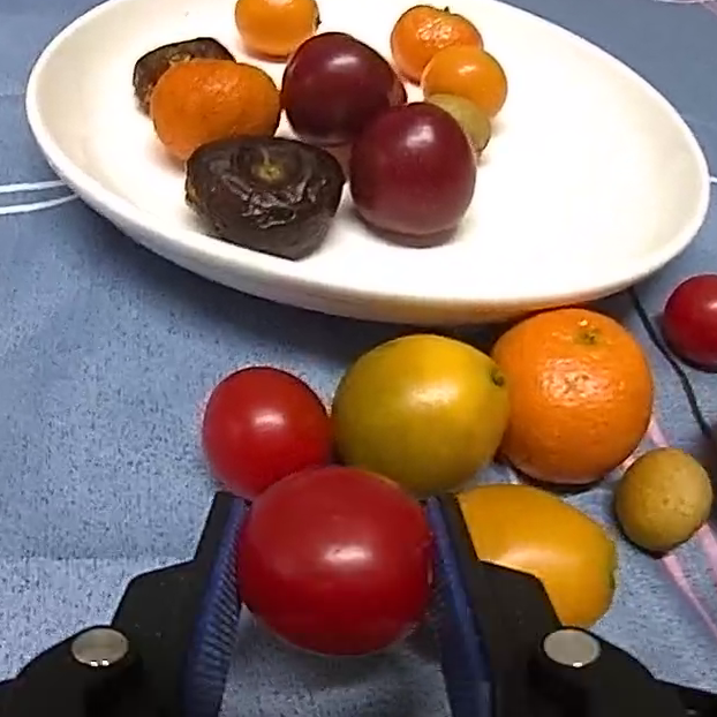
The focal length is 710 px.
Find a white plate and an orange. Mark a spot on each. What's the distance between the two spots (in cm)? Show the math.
White plate: pixel (595, 176), depth ≈ 27.1 cm
Orange: pixel (582, 390), depth ≈ 16.1 cm
Offset across the image ≈ 9.2 cm
Depth offset = 27.1 - 16.1 = 11.0 cm
Straight-line distance = √(offset across the image² + depth offset²) = √(9.2² + 11.0²) = 14.3 cm
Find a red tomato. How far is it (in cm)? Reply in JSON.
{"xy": [332, 561], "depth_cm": 9.9}
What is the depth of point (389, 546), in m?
0.102
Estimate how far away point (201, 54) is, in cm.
25.6
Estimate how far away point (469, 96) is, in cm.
26.4
